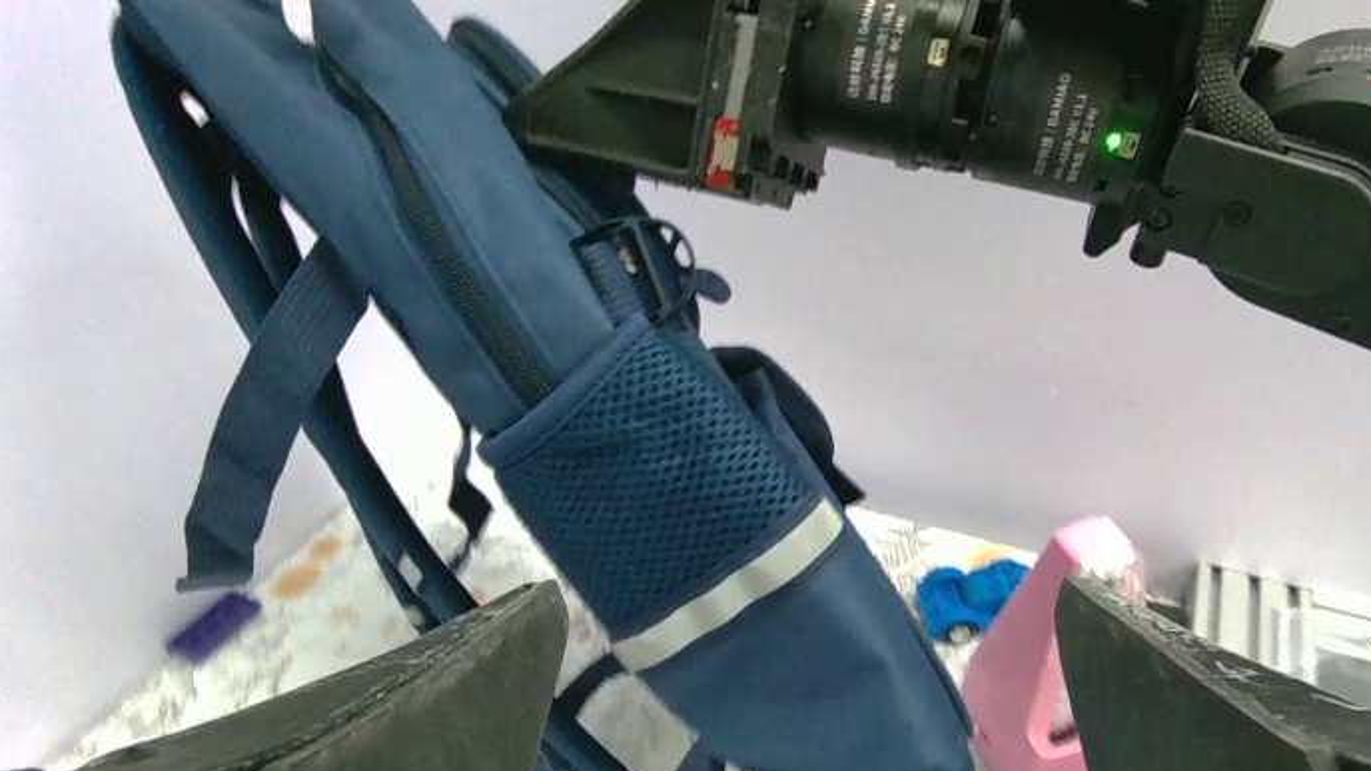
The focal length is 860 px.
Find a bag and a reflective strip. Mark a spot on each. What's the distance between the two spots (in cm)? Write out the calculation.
Bag: pixel (651, 434), depth ≈ 23.7 cm
Reflective strip: pixel (775, 568), depth ≈ 24.0 cm
Difference across the image ≈ 5.0 cm
Depth difference = 24.0 - 23.7 = 0.3 cm
Straight-line distance = √(difference across the image² + depth difference²) = √(5.0² + 0.3²) = 5.0 cm
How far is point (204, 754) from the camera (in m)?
0.073
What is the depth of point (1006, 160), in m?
0.252
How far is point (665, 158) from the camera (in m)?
0.275
